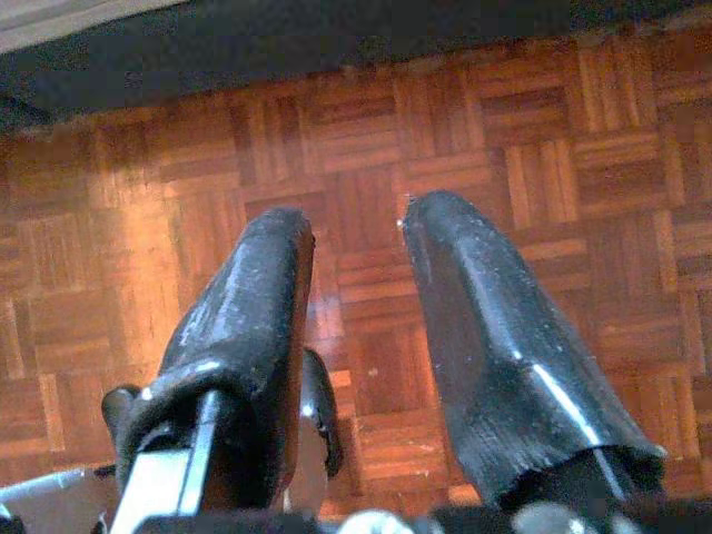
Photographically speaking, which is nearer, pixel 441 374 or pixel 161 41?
pixel 441 374

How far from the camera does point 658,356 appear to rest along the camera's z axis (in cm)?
66.2

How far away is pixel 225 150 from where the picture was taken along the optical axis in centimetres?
70.5

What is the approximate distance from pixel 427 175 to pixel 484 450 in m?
0.647

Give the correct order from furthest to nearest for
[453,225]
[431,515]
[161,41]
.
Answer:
1. [161,41]
2. [453,225]
3. [431,515]

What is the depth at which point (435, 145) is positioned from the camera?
0.685 m

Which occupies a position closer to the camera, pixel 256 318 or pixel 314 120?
pixel 256 318

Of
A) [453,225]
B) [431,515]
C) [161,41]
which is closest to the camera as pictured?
[431,515]

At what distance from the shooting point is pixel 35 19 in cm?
44.1

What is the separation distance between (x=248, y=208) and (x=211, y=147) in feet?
0.378

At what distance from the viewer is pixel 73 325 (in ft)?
2.376

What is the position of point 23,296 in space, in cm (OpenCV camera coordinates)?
(-53.5, 6.5, 73.0)

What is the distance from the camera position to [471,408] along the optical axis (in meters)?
0.066

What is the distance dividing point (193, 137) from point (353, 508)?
0.628 meters

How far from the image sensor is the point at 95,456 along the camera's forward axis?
716 millimetres

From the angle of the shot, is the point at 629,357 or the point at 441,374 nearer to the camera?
the point at 441,374

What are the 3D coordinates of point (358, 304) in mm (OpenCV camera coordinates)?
(10, 72, 690)

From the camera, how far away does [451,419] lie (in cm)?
7.3

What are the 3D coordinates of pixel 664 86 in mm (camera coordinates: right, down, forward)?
(459, -250, 652)

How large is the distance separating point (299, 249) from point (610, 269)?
2.348 ft

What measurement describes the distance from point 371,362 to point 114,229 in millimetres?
460

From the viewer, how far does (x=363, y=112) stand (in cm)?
69.0

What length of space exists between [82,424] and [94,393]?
0.055 metres
